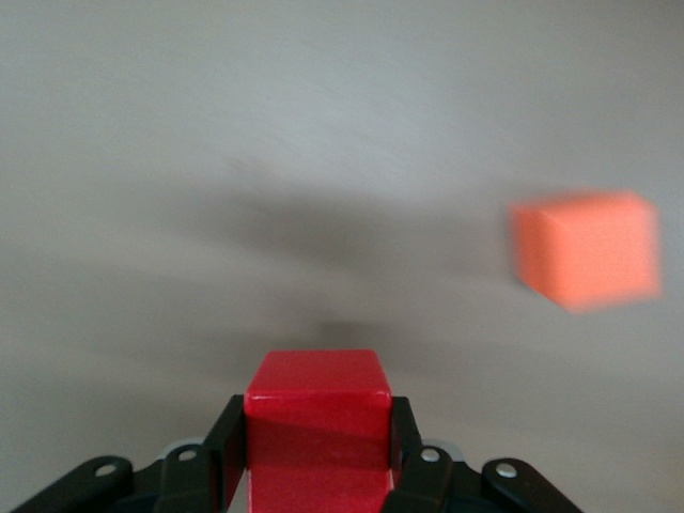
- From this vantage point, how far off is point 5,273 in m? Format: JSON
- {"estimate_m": 0.251}
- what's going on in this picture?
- a red block is held between the black jaws of a gripper, while a blurry orange cube sits off to the right on a smooth grey surface with soft shadows.
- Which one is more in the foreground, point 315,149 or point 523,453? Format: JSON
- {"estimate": "point 315,149"}
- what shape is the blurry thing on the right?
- it's shaped like a cube.
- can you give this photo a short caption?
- a black gripper holds a red block above a plain grey surface with an orange cube on it.
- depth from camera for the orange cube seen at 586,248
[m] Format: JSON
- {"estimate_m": 0.212}
